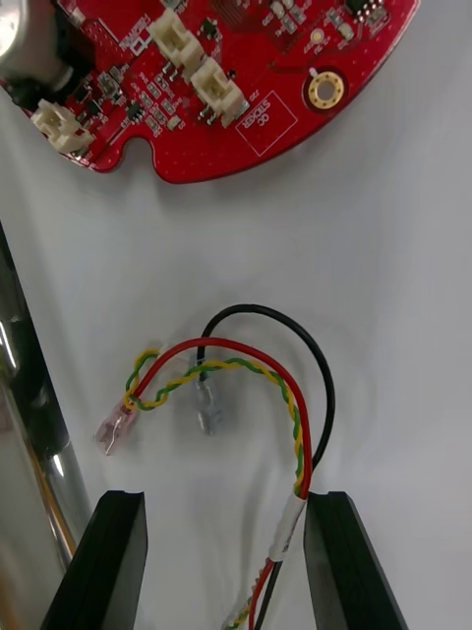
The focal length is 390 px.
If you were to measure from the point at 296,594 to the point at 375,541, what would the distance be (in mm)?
35

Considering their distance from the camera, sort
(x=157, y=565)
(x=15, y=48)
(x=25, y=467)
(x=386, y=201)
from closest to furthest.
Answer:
(x=15, y=48) < (x=386, y=201) < (x=25, y=467) < (x=157, y=565)

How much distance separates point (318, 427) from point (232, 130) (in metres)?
0.079

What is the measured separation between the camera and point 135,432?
0.114 metres

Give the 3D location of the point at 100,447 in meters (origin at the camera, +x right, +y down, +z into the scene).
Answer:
(-0.038, 0.040, 0.117)

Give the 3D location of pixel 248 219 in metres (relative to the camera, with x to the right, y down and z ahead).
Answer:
(0.005, -0.022, 0.091)

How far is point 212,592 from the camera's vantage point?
133mm

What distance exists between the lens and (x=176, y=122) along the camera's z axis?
0.239 feet

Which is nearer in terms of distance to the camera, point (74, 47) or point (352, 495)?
point (74, 47)

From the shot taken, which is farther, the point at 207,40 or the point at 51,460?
the point at 51,460

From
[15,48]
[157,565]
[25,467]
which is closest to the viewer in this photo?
[15,48]

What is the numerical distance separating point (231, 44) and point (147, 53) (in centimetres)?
1.6

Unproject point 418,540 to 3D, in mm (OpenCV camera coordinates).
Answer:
(59, 70, 119)

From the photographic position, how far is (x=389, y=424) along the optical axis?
106mm

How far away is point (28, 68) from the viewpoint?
0.065 m

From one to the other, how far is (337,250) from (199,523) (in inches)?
3.72

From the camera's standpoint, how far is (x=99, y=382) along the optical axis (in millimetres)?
109

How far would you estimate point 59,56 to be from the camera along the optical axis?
0.068m

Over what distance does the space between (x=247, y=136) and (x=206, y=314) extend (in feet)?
0.145

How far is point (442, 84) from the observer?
0.079m

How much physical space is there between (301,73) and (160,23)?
2.5cm

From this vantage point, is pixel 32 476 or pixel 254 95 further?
pixel 32 476

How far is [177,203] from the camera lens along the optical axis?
0.299 ft
